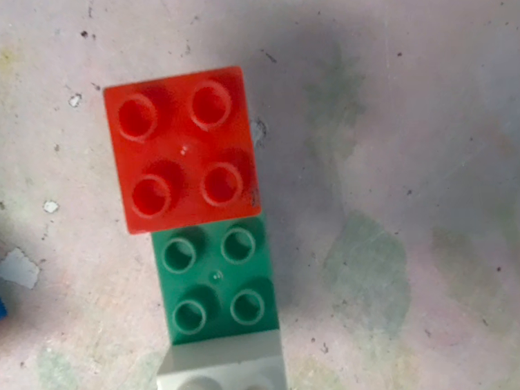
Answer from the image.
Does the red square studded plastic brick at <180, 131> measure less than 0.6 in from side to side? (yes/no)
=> No.
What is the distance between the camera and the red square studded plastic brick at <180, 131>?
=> 4.1 in.
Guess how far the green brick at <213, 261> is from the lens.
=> 5.0 in.
